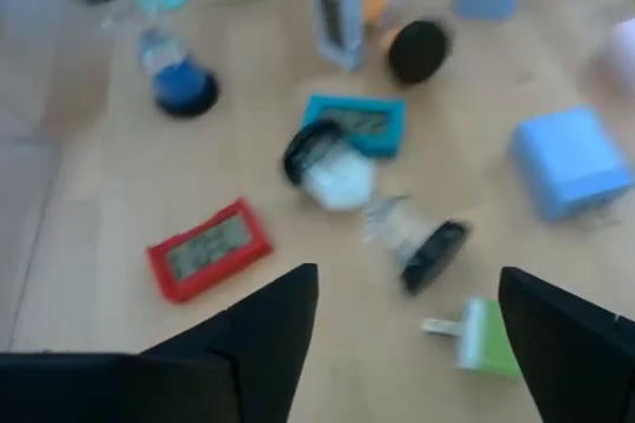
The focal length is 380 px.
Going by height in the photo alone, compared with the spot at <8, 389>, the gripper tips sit higher.
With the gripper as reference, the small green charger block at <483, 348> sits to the right.
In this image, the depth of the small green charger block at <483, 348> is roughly 16.3cm.
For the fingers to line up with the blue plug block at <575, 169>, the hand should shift 9.9cm to the right.
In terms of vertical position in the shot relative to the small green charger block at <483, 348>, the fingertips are further up.
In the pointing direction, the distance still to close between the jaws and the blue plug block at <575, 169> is 10.4cm.
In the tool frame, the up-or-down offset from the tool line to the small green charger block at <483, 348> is 5.4cm down.
